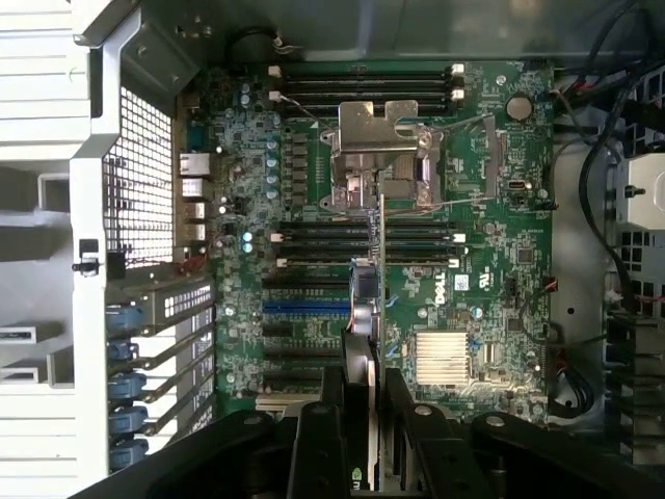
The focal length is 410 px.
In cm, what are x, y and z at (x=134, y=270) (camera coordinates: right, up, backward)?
(-12.6, -1.0, -25.9)

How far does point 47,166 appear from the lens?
37.5 centimetres

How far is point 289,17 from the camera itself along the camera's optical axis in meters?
0.281

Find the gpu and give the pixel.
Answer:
(375, 271)

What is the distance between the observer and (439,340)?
33.9 cm

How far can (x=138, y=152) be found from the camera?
26.2cm

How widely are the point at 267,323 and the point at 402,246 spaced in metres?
0.132

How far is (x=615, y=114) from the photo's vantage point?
0.285m

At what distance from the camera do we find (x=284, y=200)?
34.7 centimetres

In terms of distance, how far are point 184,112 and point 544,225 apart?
309 millimetres

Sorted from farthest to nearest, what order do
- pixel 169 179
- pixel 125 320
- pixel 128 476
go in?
pixel 169 179 → pixel 125 320 → pixel 128 476

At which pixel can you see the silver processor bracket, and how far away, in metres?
(373,145), 0.131 metres

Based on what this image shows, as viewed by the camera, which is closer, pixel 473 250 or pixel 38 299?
pixel 473 250

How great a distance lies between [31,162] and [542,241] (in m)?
0.462

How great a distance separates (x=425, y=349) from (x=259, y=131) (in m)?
0.231

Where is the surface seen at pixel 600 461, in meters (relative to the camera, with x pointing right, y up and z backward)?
(0.056, -0.043, -0.084)

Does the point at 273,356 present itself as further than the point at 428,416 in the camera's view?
Yes

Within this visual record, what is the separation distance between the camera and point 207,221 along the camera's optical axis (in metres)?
0.347

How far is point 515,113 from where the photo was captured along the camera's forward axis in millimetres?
329
